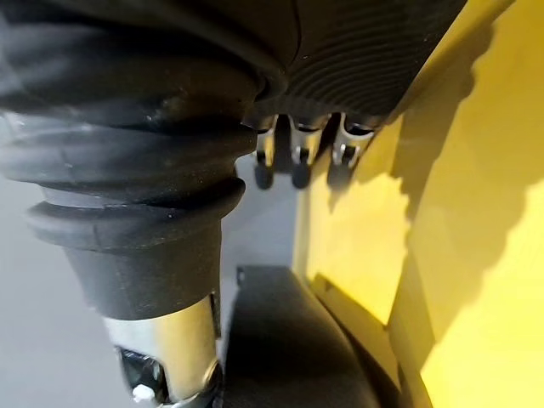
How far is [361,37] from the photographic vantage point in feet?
0.213

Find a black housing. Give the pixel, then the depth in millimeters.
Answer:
[289, 348], 115 millimeters

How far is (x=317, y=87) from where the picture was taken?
0.087 m

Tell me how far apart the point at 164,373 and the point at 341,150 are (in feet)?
0.431

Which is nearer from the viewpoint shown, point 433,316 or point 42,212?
point 42,212

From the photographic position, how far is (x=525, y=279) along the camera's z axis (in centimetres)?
7.4

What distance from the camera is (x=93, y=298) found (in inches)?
2.65

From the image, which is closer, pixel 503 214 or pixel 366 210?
pixel 503 214

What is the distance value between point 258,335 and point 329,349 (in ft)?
0.109

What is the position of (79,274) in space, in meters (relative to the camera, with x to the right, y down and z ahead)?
(-0.048, 0.016, 0.066)

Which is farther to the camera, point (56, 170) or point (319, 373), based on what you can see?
point (319, 373)

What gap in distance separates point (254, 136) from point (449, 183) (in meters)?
0.079

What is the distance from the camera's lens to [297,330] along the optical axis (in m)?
0.126

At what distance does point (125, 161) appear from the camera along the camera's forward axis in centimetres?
4.8

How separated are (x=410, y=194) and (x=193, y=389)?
119 millimetres

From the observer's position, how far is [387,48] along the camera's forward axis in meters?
0.070

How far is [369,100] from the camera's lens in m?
0.094

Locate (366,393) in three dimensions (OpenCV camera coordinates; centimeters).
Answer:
(3.9, 6.9, 9.8)
